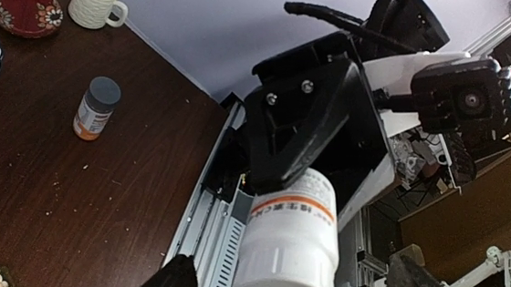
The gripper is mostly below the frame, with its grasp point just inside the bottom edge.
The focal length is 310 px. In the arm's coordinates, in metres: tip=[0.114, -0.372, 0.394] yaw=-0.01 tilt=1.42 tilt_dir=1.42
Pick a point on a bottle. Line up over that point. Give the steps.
Bottle: at (100, 100)
Where the gripper would land: (293, 273)
Offset right in the image ≈ -0.125 m
Offset up in the image ≈ 0.272 m
Image right, in the arm's axes = (cos(yaw), sin(yaw)) = (cos(-0.01), sin(-0.01)) = (1.000, -0.010)
Image up, in the arm's axes = (-sin(yaw), cos(yaw)) = (0.010, 1.000)
Move = offset right × image right + offset up × image up = -0.125 × (1.000, -0.010) + 0.272 × (0.010, 1.000) = (-0.122, 0.273) m
Goal = tip + move = (0.114, -0.372) + (-0.122, 0.273) = (-0.008, -0.099) m
Distance to move = √((-0.122)² + 0.273²) = 0.299 m
Already lined up (within 0.02 m)? 0.299 ≥ 0.02, so no
